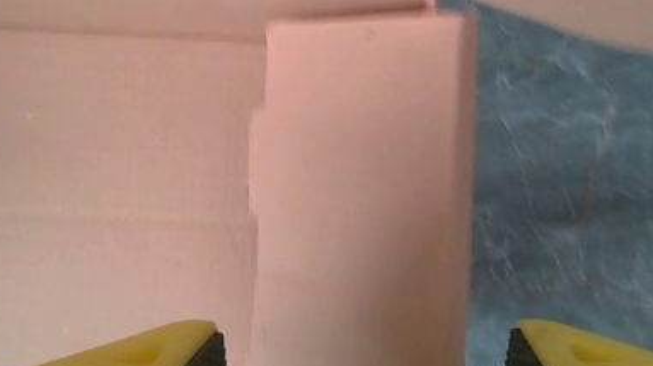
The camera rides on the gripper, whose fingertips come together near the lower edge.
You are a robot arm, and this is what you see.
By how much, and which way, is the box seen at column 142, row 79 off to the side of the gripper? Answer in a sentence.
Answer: My estimate is 4.9 cm left.
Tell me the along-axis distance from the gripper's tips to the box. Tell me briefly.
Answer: Around 6.5 cm forward.
